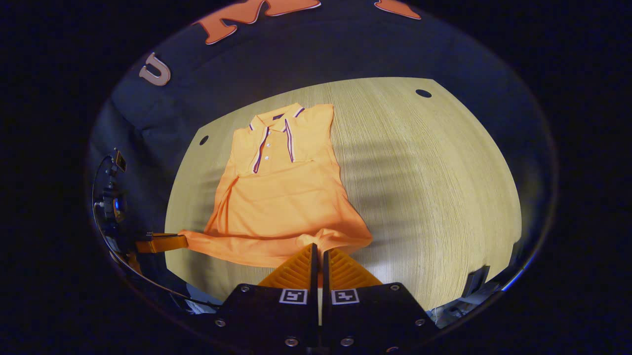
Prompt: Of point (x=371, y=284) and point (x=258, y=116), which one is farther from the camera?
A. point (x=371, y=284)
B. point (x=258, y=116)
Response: B. point (x=258, y=116)

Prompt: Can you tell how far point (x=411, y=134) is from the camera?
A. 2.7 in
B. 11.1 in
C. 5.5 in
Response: B. 11.1 in

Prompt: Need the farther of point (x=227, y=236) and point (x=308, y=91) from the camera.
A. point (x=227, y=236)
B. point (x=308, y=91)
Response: B. point (x=308, y=91)

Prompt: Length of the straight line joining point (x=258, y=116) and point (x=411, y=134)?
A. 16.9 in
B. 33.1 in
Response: A. 16.9 in

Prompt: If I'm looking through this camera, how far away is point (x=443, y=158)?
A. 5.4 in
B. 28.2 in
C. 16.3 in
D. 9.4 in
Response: D. 9.4 in

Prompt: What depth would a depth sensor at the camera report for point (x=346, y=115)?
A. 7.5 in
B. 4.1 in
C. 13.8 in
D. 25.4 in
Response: C. 13.8 in

